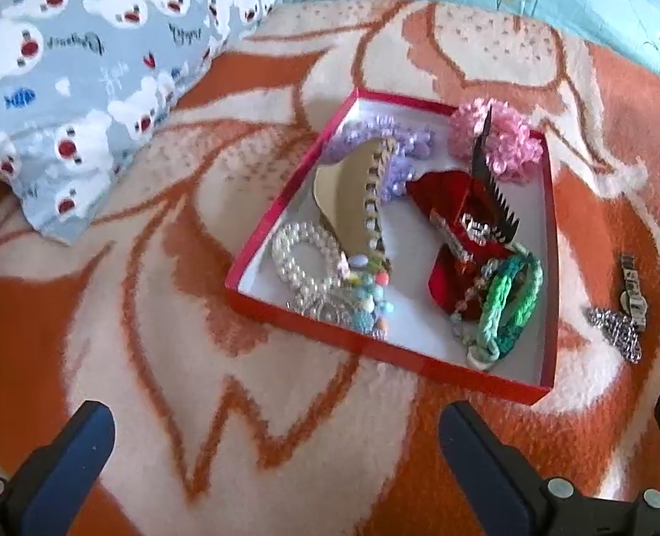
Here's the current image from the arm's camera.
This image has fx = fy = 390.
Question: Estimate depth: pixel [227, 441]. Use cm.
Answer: 20.2 cm

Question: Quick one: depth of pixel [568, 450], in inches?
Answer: 7.6 in

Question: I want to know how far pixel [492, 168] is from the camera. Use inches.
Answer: 13.2 in

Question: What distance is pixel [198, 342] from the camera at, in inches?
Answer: 9.5 in

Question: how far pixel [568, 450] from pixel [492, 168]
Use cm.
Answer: 24.7 cm

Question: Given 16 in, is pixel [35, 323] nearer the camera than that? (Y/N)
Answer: Y

